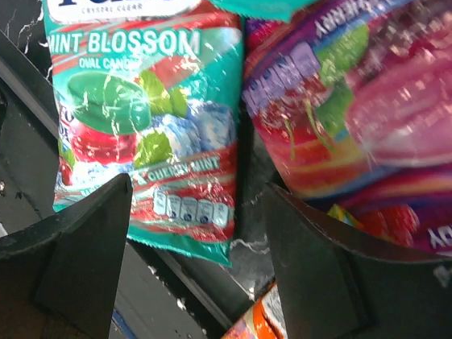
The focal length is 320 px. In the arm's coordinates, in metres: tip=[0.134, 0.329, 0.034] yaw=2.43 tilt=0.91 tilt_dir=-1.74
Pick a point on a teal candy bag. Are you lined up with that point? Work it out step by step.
Teal candy bag: pixel (147, 55)
Spot straight below the gripper: (202, 186)
Offset right in the image ≈ -0.019 m
Offset up in the image ≈ 0.062 m
Image right, in the arm's axes = (cos(yaw), sin(yaw)) = (cos(2.43), sin(2.43)) = (-0.757, 0.653)
Image up, in the arm's axes = (-sin(yaw), cos(yaw)) = (-0.653, -0.757)
Move = offset right × image right + offset up × image up = -0.019 × (-0.757, 0.653) + 0.062 × (-0.653, -0.757) = (-0.026, -0.059) m
New position = tip + move = (0.134, 0.329) + (-0.026, -0.059) = (0.108, 0.270) m
Length of the move = √((-0.026)² + (-0.059)²) = 0.064 m
Lined up (within 0.02 m)? 0.064 ≥ 0.02, so no
